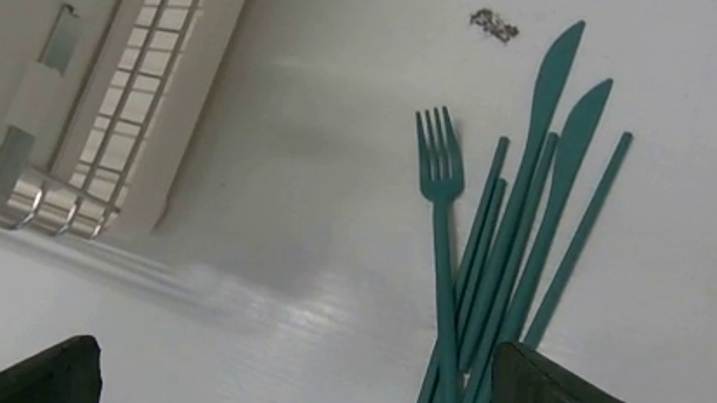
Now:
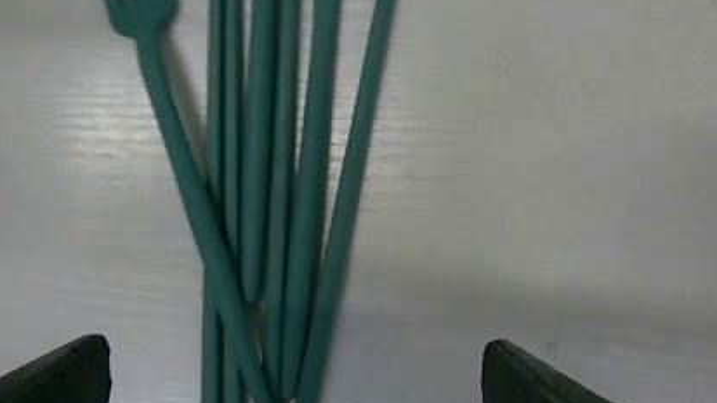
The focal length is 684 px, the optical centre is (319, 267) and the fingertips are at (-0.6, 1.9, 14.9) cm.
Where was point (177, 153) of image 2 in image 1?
[441, 270]
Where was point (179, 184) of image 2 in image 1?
[437, 287]
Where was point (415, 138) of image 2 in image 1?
[593, 296]
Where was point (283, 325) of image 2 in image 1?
[478, 392]
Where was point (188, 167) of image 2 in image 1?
[446, 279]
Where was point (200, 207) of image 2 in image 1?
[446, 303]
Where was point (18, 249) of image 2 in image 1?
[322, 304]
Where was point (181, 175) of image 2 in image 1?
[440, 283]
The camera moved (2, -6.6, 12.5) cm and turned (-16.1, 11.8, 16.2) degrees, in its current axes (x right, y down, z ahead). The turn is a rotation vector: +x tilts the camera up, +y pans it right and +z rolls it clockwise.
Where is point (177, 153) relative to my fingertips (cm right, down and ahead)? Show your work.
Match in image 1: (441, 270)
Lens distortion: small
Corrected for the turn = (441, 270) rotated by (16.1, -11.8, -16.2) degrees = (270, 61)
Disparity in x = 270 − 177 = 93 px
Pixels from centre = 270 − 319 = -49 px
Depth = (focal length × move right − pixels from centre × move ahead) ÷ disparity = (684 × 2 − (-49) × 12.5) ÷ 93 = (1368 − (-612.5)) ÷ 93 = 1980.5 ÷ 93 = 21.3 cm
Right of the camera = (x − centre x) × depth ÷ focal length = (177 − 319) × 21.3 ÷ 684 = -4.4 cm
Down from the camera = (y − centre y) × depth ÷ focal length = (153 − 267) × 21.3 ÷ 684 = -3.6 cm
Offset = (right, down, depth) − fingertips = (-4.4, -3.6, 21.3) − (-0.6, 1.9, 14.9) = (-3.8, -5.5, 6.4) cm
Would closing now pinch that exact spot? no
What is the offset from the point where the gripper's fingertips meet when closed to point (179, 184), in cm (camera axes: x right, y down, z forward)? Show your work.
Match in image 1: (437, 287)
Lens distortion: small
Corrected for the turn = (437, 287) rotated by (16.1, -11.8, -16.2) degrees = (271, 79)
Disparity in y = 79 − 184 = -105 px
Pixels from centre = 79 − 267 = -188 px
Depth = (focal length × move down − pixels from centre × move ahead) ÷ disparity = (684 × (-6.6) − (-188) × 12.5) ÷ (-105) = (-4514.4 − (-2350)) ÷ (-105) = -2164.4 ÷ (-105) = 20.6 cm
Right of the camera = (x − centre x) × depth ÷ focal length = (179 − 319) × 20.6 ÷ 684 = -4.2 cm
Down from the camera = (y − centre y) × depth ÷ focal length = (184 − 267) × 20.6 ÷ 684 = -2.5 cm
Offset = (right, down, depth) − fingertips = (-4.2, -2.5, 20.6) − (-0.6, 1.9, 14.9) = (-3.6, -4.4, 5.7) cm
Would closing now pinch that exact spot? no
